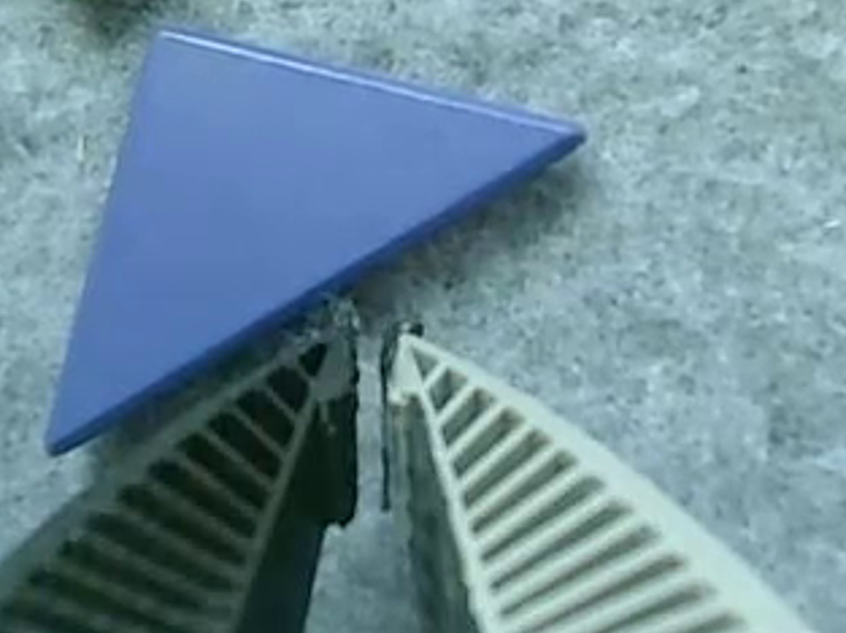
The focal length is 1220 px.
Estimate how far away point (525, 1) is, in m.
0.14
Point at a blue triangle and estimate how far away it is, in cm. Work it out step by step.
Position in the image: (277, 171)
Edge pixels: (162, 32), (318, 295)
Size in the image = sqrt((318 - 162)^2 + (295 - 32)^2) = 306 px
Physical size ≈ 3.3 cm
Distance from the camera = focal length * physical size / size in the image = 1220 * 3.3 / 306 = 13.2 cm
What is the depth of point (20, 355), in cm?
13.8
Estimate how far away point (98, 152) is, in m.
0.14
